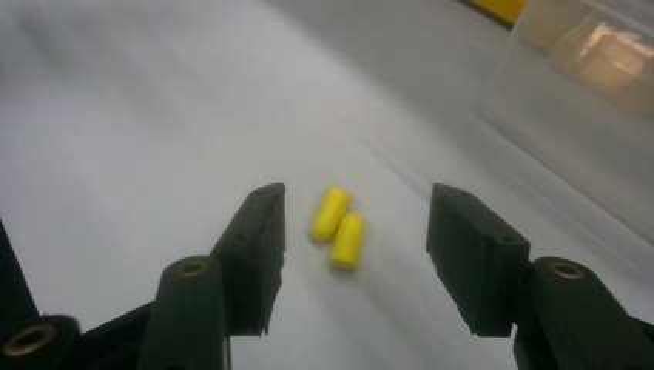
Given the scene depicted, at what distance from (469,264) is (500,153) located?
0.380 feet

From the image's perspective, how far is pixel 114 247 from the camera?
0.515 feet

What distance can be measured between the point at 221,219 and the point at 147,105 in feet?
0.30

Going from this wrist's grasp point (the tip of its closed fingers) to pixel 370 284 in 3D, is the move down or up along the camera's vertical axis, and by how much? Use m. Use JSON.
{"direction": "down", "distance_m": 0.034}

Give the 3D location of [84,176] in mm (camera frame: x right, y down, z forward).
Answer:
(-127, -5, 175)

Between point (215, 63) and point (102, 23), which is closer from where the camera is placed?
point (215, 63)

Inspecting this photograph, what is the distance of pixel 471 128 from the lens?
0.18 metres

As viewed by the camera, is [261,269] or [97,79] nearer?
[261,269]

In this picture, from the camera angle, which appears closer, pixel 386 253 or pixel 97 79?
pixel 386 253

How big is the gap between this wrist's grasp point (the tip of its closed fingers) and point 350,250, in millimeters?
35

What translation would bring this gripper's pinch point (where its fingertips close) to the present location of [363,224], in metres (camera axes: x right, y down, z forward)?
(0.008, 0.009, 0.039)

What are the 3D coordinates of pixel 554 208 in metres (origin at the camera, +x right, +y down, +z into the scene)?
(0.108, 0.011, 0.157)

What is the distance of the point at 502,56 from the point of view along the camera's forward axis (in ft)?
0.66

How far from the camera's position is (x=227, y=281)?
0.07 meters

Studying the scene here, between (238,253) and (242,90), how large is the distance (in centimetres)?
15.1

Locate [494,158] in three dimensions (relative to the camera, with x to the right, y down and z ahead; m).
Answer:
(0.086, -0.014, 0.171)

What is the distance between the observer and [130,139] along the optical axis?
185mm

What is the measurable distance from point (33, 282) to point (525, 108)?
0.853ft

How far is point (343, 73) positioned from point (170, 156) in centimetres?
10.9

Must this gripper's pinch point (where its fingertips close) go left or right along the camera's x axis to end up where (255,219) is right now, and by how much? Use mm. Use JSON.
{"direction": "left", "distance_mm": 26}

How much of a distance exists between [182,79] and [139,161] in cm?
5.9

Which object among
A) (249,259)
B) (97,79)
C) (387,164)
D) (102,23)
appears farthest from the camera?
(102,23)

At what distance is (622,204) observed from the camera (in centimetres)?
15.6

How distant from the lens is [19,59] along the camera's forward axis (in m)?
0.22

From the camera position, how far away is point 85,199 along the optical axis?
16.9cm

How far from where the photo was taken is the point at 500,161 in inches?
6.69

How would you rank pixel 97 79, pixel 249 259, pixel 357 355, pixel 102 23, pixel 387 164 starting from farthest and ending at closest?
pixel 102 23
pixel 97 79
pixel 387 164
pixel 357 355
pixel 249 259
